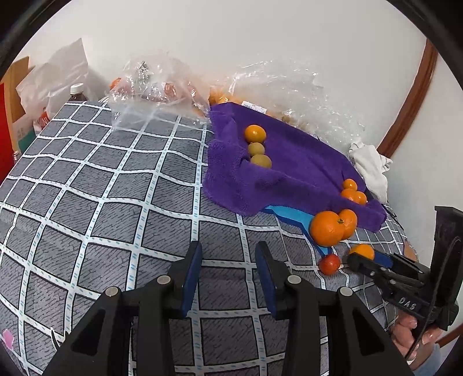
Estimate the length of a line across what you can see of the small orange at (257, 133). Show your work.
Actual span ≈ 3.4 cm
Edge pixels: (244, 133), (266, 134)
Apparent span = √((266 - 244)² + (134 - 133)²) = 22 px
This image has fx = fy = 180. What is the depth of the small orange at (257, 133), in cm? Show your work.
Depth = focal length × actual span / apparent span = 180 × 3.4 / 22 = 27.8 cm
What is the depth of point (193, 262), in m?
0.094
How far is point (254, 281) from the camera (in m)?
0.126
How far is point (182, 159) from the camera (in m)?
0.189
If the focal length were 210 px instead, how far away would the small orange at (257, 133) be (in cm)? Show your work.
Depth = focal length × actual span / apparent span = 210 × 3.4 / 22 = 32.5 cm
